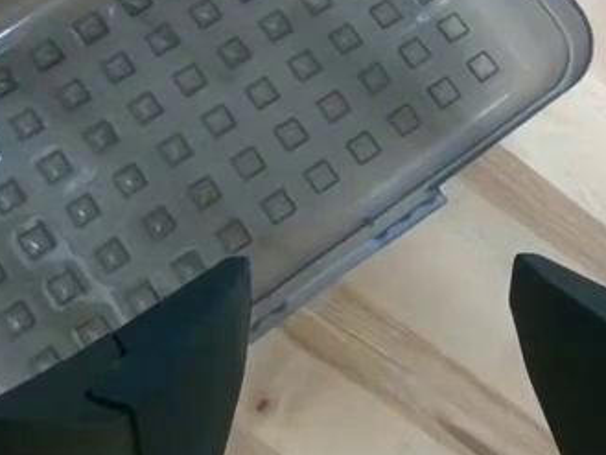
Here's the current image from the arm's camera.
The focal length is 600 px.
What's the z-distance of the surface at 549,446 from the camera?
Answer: 212 mm
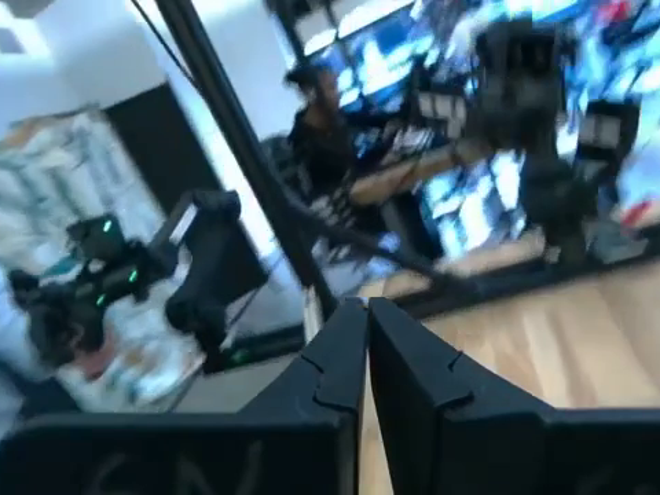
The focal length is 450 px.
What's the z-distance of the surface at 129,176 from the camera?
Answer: 3289 mm
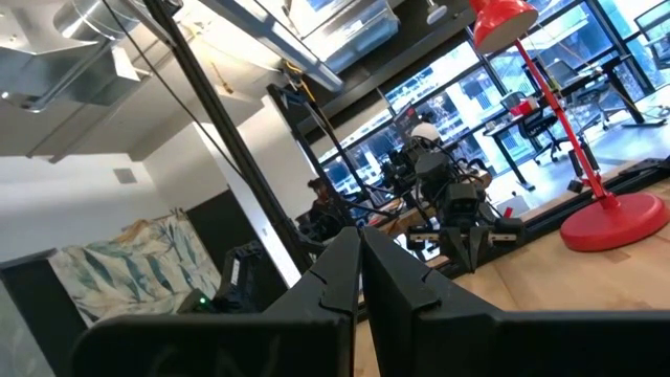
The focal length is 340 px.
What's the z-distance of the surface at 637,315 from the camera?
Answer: 36 mm
